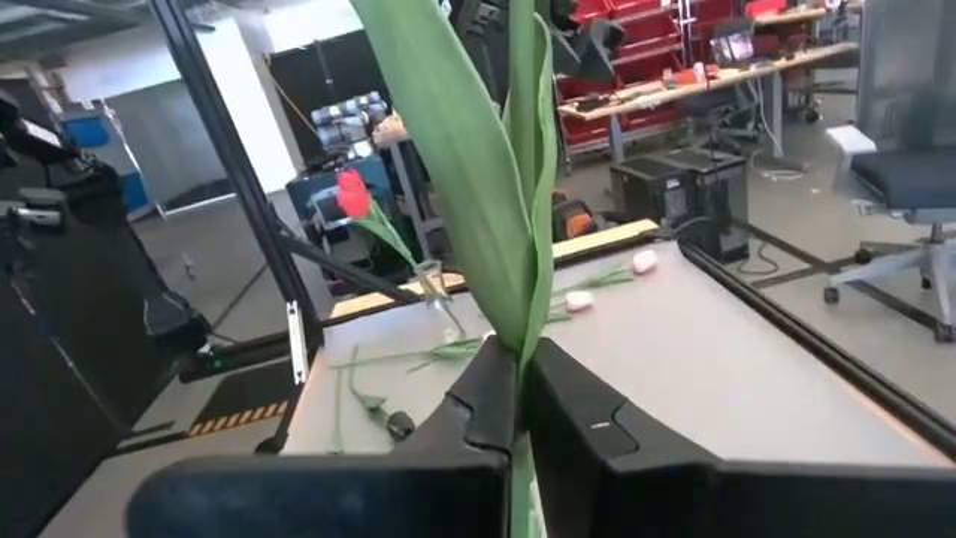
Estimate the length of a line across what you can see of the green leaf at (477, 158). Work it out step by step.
Actual size ≈ 1.6 cm
Edges: (431, 177), (509, 145)
Size in the image = √((509 − 431)² + (177 − 145)²) = 84 px
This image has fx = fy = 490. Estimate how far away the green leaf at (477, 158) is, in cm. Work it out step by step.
Depth = focal length × actual size ÷ size in the image = 490 × 1.6 ÷ 84 = 9.3 cm
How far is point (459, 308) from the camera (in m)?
0.92
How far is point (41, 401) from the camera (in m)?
2.05
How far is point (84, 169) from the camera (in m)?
0.73
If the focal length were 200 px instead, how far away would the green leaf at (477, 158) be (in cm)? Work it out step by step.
Depth = focal length × actual size ÷ size in the image = 200 × 1.6 ÷ 84 = 3.8 cm
